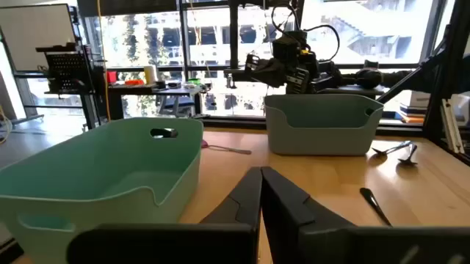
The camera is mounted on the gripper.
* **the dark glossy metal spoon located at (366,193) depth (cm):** 42.0
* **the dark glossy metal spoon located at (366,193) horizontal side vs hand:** right
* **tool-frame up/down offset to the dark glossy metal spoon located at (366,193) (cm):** down: 18.6
